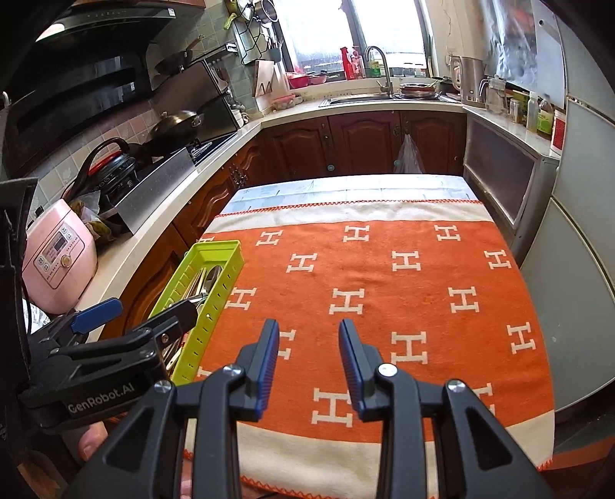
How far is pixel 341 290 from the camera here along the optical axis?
34.5 cm

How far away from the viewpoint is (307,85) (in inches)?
51.56

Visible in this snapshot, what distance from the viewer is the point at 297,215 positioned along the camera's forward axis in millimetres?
507

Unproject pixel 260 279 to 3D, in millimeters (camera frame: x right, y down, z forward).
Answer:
(-82, 25, 399)

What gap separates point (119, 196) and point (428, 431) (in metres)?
0.854

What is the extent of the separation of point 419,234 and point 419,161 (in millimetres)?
919

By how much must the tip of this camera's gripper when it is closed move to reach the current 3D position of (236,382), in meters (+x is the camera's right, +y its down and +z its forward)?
(-0.027, 0.006, -0.054)

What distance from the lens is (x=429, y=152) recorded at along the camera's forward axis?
1.029 m

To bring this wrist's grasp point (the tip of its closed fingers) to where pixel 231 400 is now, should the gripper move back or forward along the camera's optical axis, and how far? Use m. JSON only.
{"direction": "back", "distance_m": 0.061}

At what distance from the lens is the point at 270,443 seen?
0.209 m

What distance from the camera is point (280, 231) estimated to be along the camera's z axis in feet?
1.576

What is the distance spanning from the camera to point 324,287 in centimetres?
35.7

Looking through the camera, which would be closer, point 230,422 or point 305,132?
point 230,422

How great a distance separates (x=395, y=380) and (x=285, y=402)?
8.68 inches

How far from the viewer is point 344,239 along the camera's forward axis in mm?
421

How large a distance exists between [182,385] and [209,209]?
0.744 metres

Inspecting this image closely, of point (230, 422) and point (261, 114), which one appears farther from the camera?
point (261, 114)

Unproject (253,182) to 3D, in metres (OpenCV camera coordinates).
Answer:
(-0.253, -0.377, 1.018)

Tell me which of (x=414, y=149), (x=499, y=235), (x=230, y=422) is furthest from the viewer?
(x=414, y=149)

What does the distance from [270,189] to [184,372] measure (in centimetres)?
52.6

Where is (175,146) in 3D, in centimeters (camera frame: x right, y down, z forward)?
(-56.0, -50.2, 78.7)

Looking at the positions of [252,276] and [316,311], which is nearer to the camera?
[316,311]

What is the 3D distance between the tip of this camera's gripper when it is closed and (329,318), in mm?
194

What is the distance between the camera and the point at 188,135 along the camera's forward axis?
2.561 ft

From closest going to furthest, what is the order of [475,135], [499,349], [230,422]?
[230,422], [499,349], [475,135]

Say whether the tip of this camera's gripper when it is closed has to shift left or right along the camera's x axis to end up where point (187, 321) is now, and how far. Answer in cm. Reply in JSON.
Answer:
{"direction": "left", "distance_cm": 7.7}

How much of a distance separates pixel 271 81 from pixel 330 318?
1.541m
